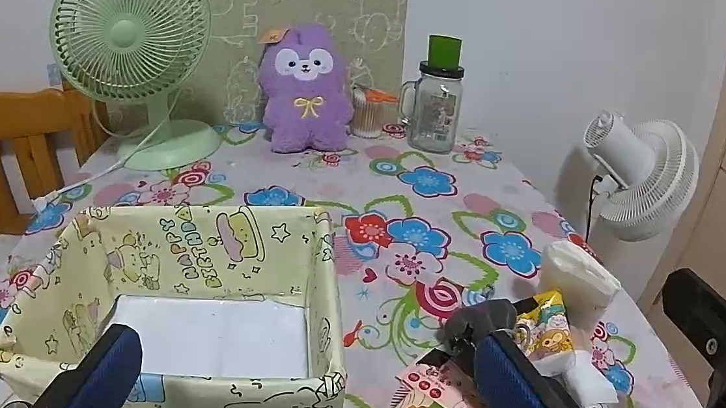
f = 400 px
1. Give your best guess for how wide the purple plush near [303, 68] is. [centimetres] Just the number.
12.5
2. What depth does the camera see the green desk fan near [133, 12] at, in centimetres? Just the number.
41.4
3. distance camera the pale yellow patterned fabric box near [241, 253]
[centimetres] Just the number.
30.4
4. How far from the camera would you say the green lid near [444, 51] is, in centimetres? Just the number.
55.4
